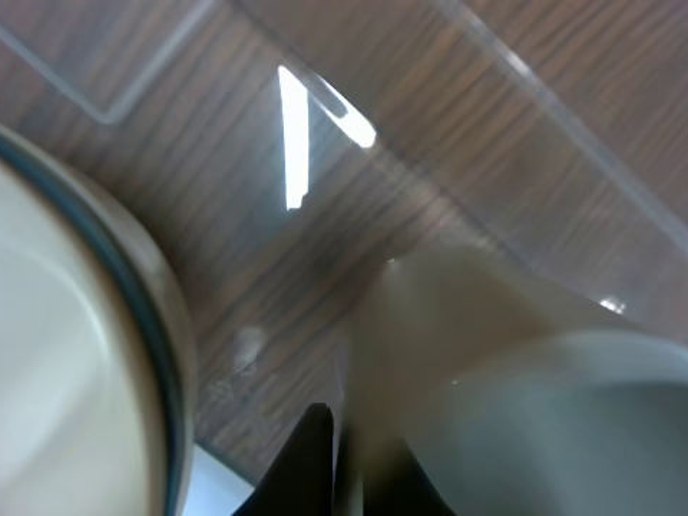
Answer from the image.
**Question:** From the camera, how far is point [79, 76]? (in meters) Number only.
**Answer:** 0.176

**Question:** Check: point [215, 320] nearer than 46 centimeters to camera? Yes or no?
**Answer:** yes

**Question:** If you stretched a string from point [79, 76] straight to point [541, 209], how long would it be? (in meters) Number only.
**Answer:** 0.188

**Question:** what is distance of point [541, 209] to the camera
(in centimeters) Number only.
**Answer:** 19.0

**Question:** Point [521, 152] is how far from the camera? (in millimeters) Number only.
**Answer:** 187

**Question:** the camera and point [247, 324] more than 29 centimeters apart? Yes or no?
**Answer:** no

